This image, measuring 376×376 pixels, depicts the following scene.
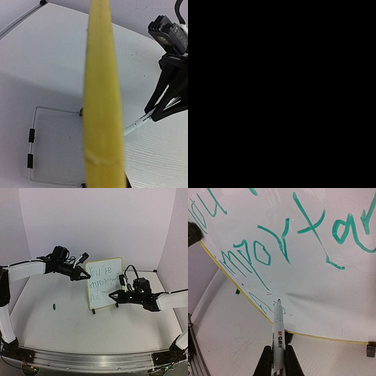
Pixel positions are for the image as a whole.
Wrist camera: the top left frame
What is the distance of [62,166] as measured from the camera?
29.4 cm

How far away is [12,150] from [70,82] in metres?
0.211

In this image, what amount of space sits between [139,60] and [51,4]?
1.455 feet

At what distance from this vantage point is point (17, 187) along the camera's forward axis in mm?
253

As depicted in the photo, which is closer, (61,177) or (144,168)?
(61,177)

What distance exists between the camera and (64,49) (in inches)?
18.71

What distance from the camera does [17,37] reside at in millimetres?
470

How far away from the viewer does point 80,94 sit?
39.7cm

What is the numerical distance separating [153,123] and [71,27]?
412mm

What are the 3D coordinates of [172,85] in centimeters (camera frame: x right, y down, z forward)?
(10.5, -1.0, 20.4)

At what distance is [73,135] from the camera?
1.098ft

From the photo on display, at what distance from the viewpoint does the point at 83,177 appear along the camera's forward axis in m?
0.289

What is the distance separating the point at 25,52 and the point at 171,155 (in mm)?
475

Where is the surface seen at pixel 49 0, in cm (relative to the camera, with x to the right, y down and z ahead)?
(-21.4, -42.0, 65.0)

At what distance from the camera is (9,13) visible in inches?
19.22

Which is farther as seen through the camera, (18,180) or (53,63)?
(53,63)

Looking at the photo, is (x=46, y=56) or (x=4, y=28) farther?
(x=4, y=28)
